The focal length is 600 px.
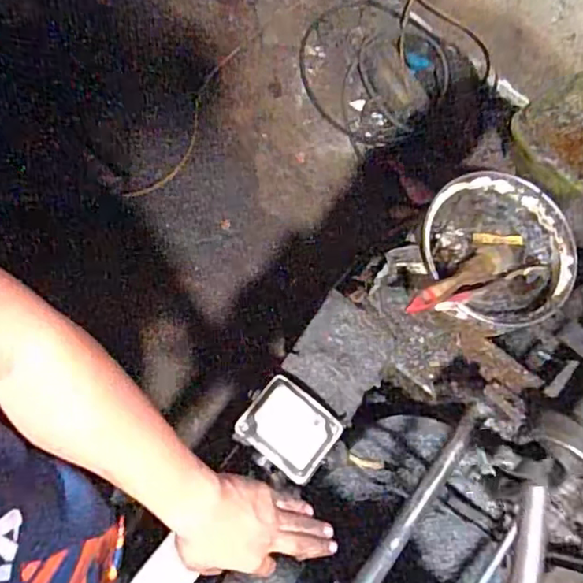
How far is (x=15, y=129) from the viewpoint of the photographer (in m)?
1.309

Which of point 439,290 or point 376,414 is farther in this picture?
point 376,414

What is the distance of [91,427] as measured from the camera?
0.395 meters

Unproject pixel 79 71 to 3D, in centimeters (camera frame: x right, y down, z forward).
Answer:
(-49.2, -51.3, 140.1)

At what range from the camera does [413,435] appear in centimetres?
90.8

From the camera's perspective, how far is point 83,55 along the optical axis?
1.418 metres

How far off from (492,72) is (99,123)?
3.188ft

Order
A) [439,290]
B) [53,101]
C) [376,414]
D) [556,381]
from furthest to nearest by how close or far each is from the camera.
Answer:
1. [53,101]
2. [376,414]
3. [556,381]
4. [439,290]

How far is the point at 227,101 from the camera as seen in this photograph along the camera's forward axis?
1.525m

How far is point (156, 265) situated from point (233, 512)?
3.263 ft

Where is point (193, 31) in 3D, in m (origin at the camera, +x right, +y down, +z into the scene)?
(-0.255, -0.677, 1.565)

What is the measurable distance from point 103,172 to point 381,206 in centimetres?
67.0

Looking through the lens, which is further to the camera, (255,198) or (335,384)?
(255,198)

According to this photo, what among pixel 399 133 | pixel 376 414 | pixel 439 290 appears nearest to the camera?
pixel 439 290

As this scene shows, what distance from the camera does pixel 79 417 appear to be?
38.9cm

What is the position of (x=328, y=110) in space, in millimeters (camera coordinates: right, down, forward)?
(95, -468, 1558)

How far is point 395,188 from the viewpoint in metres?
1.501

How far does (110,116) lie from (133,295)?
1.395ft

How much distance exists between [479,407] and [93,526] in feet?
1.244

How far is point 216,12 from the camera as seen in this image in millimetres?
1574

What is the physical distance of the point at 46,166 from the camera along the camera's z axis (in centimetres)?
135.3

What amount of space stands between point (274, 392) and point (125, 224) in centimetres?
93.0

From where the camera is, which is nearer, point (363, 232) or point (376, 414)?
point (376, 414)
